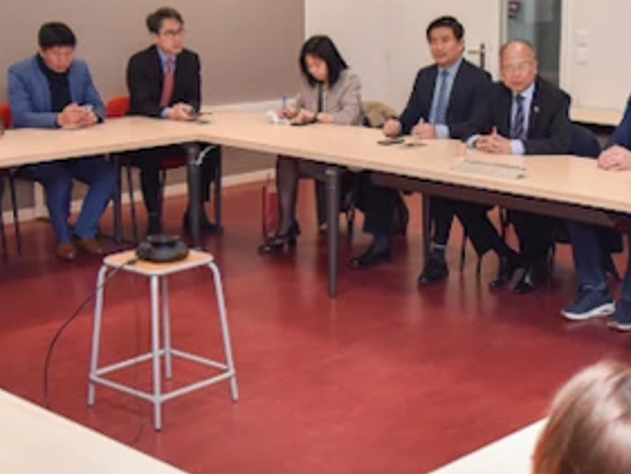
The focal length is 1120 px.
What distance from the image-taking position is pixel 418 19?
325 inches

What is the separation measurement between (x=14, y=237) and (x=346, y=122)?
85.0 inches

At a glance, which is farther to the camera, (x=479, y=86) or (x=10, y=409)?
(x=479, y=86)

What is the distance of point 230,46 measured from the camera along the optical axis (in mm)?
8468

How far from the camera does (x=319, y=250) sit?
6.66 meters

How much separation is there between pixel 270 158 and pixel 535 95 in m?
3.52

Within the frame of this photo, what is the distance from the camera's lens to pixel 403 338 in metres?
5.12

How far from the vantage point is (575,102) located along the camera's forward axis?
24.2 feet

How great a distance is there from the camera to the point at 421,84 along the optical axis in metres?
6.52

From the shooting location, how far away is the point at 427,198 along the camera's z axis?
607 cm

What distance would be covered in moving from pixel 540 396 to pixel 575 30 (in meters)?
3.65

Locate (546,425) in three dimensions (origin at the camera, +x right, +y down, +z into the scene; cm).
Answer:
(24, 19, 112)

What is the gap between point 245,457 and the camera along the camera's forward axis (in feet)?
12.8

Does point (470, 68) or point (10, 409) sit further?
point (470, 68)

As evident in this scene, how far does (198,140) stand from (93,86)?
835mm

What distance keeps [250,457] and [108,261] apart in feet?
2.83

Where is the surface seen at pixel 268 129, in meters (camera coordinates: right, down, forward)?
(-0.26, -0.62, 6.50)

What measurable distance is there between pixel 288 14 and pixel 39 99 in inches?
108

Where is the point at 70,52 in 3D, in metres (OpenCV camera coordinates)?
(-1.40, -1.07, 6.65)

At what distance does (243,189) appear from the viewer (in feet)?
28.1
